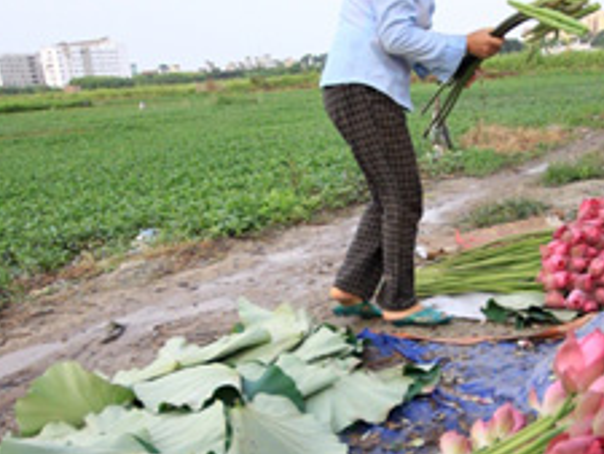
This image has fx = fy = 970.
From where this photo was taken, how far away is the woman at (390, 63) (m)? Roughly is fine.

3.1

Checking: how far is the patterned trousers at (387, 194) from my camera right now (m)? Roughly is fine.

3.2

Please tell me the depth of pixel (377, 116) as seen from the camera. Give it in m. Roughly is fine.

3.1

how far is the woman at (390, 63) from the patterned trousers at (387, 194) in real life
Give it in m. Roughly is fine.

0.4

